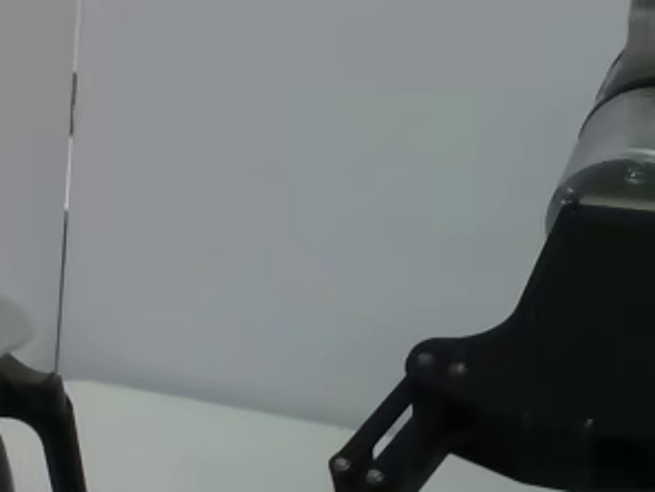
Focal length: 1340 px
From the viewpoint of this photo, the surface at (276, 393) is 92.1 cm away.
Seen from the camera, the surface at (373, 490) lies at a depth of 36.8 cm.
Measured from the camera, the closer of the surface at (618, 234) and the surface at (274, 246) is the surface at (618, 234).
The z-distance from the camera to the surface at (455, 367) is 36.7 cm.
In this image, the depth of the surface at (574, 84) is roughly 85.0 cm.
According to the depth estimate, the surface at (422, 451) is 37.2 cm from the camera.
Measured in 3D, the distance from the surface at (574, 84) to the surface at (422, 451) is 51.9 cm.
